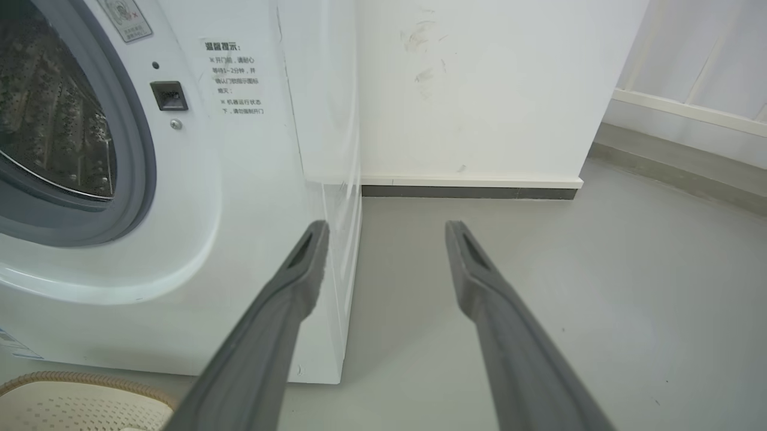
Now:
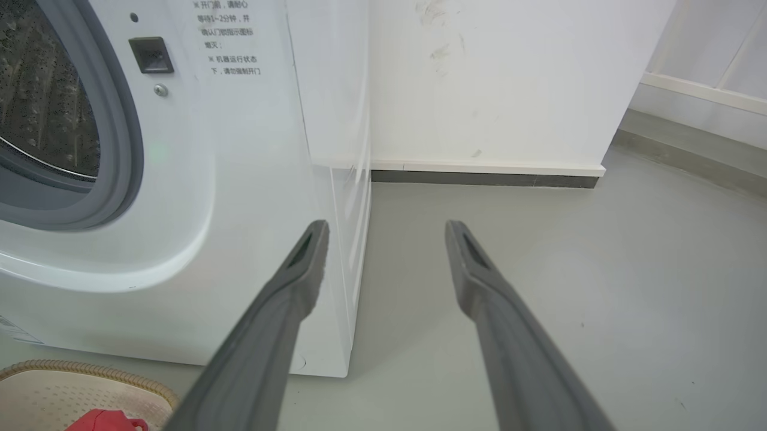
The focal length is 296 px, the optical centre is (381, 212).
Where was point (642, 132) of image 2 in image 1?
[618, 145]
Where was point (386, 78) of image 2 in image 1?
[374, 100]
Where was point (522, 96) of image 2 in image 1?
[501, 115]
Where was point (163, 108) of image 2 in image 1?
[177, 138]
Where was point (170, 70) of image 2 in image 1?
[185, 108]
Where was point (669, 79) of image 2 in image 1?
[642, 96]
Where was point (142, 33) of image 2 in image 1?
[162, 77]
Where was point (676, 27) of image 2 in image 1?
[645, 47]
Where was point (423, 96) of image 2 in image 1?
[409, 115]
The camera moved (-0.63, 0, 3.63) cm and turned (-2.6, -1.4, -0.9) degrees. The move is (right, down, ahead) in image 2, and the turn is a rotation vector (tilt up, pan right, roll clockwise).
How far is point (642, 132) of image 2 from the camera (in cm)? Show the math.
Match in image 1: (618, 145)
Lens distortion: too large to triangulate
Depth by eye ≈ 112.0 cm
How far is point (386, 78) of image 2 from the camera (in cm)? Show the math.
Match in image 1: (374, 100)
Lens distortion: small
Corrected for the turn = (374, 100) rotated by (2.6, 1.4, 0.9) degrees = (383, 84)
Parallax in y = 84 - 78 = 6 px, too small to triangulate
Depth by eye ≈ 75.4 cm
